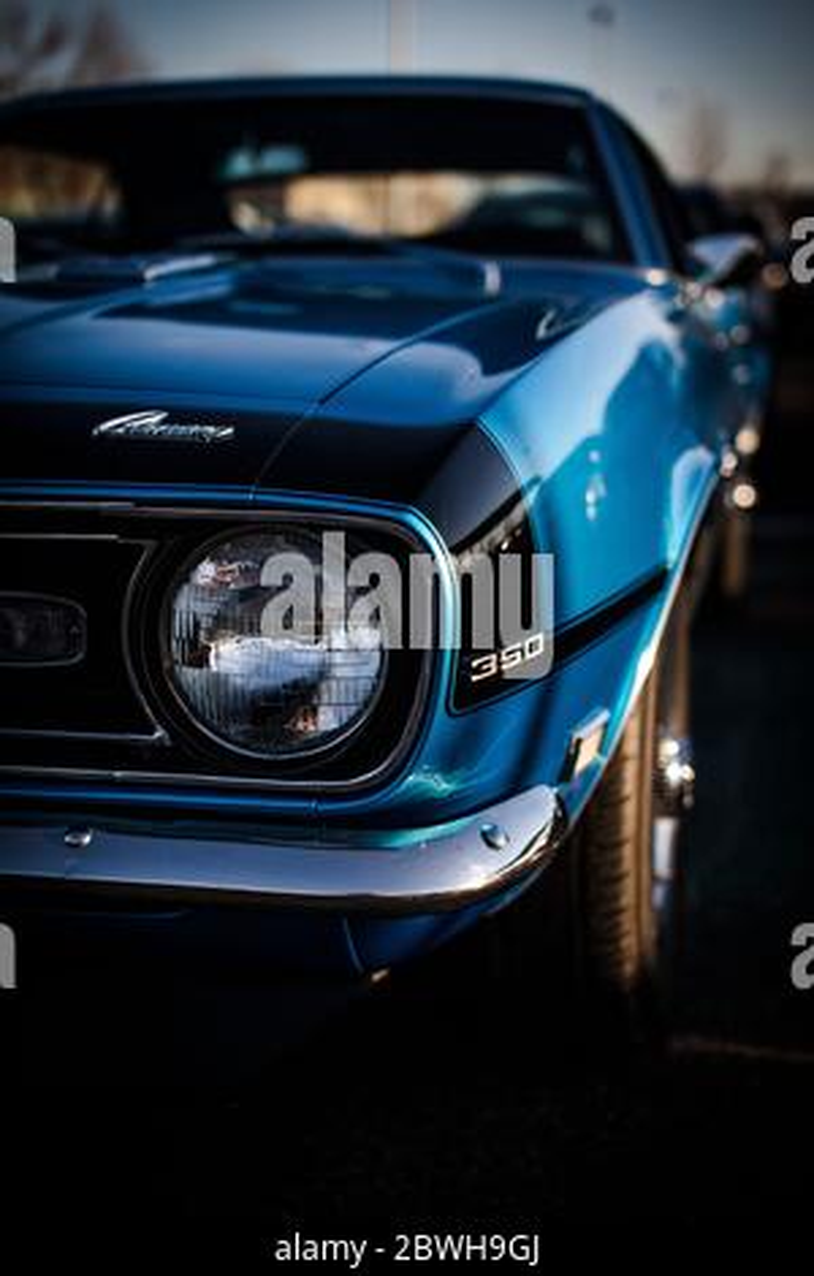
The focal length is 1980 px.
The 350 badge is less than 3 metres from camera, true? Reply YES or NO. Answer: YES
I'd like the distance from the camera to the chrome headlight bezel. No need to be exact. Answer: 1.6 metres
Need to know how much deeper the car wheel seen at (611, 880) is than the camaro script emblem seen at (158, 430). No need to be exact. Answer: 0.3 metres
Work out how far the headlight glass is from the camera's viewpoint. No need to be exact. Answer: 1.6 metres
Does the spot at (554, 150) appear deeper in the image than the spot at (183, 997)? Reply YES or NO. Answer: YES
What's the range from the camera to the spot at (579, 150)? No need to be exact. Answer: 2.7 metres
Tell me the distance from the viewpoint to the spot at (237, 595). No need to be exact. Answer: 1.6 metres
